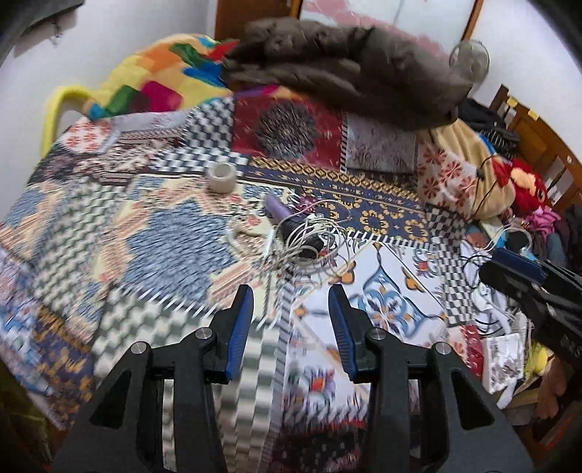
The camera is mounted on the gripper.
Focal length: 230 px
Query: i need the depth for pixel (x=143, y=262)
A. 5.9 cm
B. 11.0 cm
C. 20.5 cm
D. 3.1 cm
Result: C.
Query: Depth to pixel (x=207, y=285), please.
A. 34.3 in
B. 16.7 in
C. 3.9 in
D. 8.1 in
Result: D.
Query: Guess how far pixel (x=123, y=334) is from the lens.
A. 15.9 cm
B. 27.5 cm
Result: A.
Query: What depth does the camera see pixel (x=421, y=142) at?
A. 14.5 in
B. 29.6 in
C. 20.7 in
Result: A.
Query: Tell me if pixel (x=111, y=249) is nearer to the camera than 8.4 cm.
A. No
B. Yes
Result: A.
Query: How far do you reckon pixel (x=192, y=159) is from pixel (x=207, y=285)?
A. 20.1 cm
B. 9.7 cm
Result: A.
